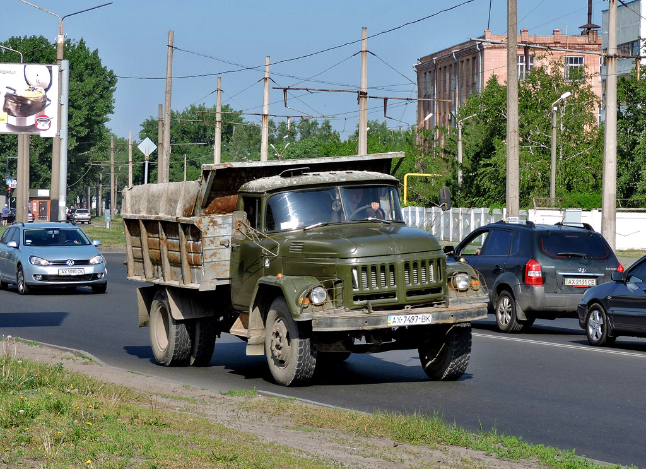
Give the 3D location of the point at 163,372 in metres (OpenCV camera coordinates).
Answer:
(-1.91, 1.65, 11.41)

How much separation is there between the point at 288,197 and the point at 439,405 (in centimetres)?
284

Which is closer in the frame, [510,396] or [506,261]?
[510,396]

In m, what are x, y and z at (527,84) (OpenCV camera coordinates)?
(13.62, -9.99, 63.28)

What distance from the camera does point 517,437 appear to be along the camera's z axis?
7270mm

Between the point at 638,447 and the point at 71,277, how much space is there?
17.7 metres

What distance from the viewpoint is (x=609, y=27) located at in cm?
2605

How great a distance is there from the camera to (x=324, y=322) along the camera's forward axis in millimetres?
9008

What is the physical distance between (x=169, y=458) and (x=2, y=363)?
4086 mm

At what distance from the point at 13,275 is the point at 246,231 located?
14499 millimetres

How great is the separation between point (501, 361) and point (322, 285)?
12.2 feet

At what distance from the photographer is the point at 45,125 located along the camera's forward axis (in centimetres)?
3572

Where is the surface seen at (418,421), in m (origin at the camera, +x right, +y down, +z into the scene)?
(0.72, 1.41, 7.20)

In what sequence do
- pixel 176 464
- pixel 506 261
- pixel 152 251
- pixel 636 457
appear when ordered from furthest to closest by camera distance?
1. pixel 506 261
2. pixel 152 251
3. pixel 636 457
4. pixel 176 464

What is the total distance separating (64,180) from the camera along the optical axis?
109 feet

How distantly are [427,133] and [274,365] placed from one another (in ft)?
209

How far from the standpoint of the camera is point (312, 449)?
6.30m

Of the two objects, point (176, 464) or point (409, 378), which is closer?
point (176, 464)

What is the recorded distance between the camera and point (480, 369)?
11281 mm

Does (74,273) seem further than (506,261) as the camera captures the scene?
Yes

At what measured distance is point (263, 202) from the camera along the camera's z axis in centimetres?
1030

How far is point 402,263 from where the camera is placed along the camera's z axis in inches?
367

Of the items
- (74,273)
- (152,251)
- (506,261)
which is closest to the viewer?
(152,251)
